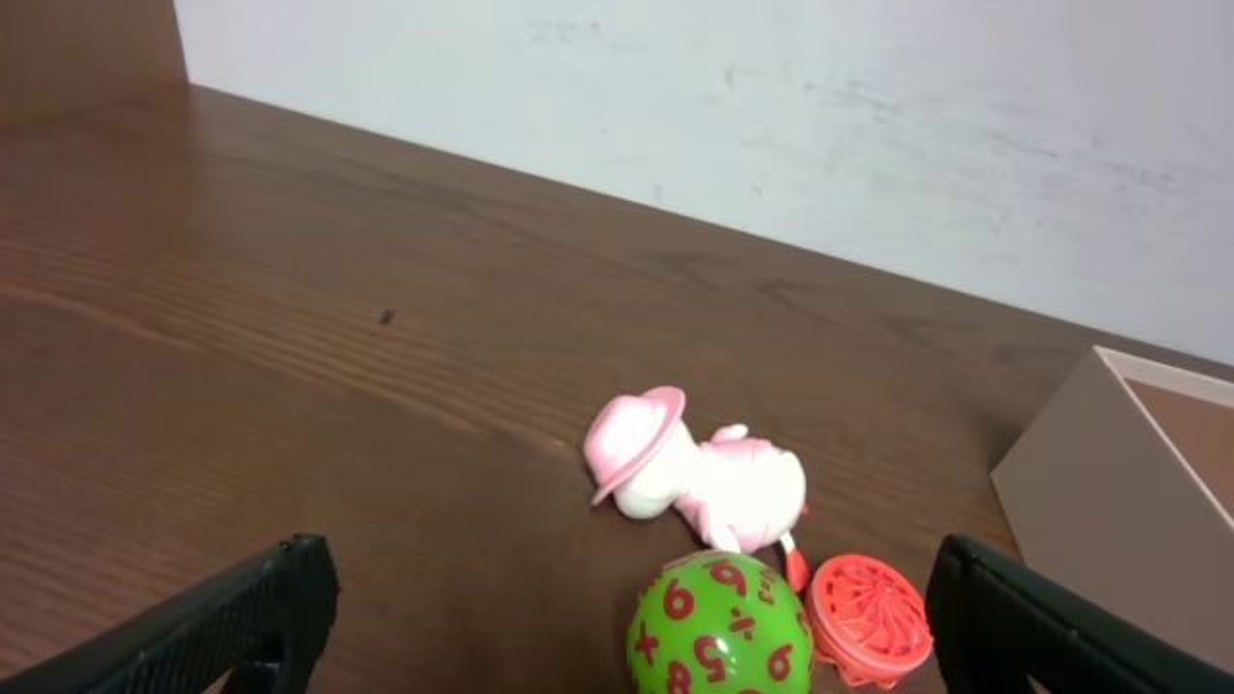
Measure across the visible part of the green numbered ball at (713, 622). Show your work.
Physical size ≈ 5.9 cm
Edge pixels: (633, 622), (806, 622)
Apparent size = 806 − 633 = 173 px
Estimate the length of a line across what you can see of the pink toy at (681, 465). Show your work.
Physical size ≈ 10.1 cm
Edge pixels: (592, 428), (796, 514)
Apparent size = √((796 − 592)² + (514 − 428)²) = 221 px
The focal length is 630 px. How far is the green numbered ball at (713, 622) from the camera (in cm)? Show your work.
Distance = focal length × physical size / apparent size = 630 × 5.9 / 173 = 21.5 cm
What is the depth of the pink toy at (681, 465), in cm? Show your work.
Distance = focal length × physical size / apparent size = 630 × 10.1 / 221 = 28.8 cm
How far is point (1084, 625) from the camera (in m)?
0.07
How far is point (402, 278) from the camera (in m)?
0.43
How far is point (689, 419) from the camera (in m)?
0.37
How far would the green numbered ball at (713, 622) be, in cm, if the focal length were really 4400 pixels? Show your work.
Distance = focal length × physical size / apparent size = 4400 × 5.9 / 173 = 150.1 cm
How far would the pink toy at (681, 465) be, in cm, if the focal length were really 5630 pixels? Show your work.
Distance = focal length × physical size / apparent size = 5630 × 10.1 / 221 = 257.3 cm
